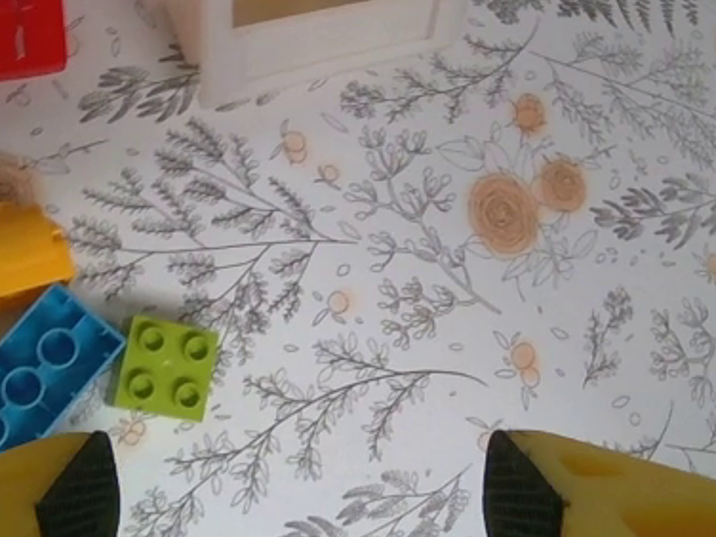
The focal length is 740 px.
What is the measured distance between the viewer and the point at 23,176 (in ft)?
0.845

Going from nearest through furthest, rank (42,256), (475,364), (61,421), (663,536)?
(663,536) → (42,256) → (61,421) → (475,364)

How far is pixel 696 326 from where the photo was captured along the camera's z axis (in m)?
0.399

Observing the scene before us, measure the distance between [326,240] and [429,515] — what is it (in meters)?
0.118

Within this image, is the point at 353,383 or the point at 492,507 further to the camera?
the point at 353,383

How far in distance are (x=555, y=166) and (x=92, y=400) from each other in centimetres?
24.3

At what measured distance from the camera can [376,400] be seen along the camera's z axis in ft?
1.019

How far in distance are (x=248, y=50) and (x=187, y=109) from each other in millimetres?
45

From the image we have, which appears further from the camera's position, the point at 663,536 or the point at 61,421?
the point at 61,421

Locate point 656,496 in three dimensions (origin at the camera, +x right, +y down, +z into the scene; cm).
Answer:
(2.8, 2.2, 7.6)

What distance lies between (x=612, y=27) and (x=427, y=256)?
0.600 feet

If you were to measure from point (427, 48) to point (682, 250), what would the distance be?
187 millimetres

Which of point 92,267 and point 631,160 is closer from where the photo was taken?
point 92,267

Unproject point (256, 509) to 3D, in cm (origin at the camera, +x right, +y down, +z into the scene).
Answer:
(-3.8, 8.9, 28.2)

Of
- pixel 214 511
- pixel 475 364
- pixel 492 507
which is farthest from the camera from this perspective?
pixel 475 364

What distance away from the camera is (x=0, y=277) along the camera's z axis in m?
0.220

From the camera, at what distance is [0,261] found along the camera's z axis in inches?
8.66

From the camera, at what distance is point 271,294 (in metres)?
0.296

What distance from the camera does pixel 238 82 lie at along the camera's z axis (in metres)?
0.264

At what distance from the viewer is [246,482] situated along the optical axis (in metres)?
0.281

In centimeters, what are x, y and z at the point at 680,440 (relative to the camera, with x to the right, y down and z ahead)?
(15.5, 8.2, 38.3)

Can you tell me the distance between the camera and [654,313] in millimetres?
388

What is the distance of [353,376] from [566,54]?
0.681 ft
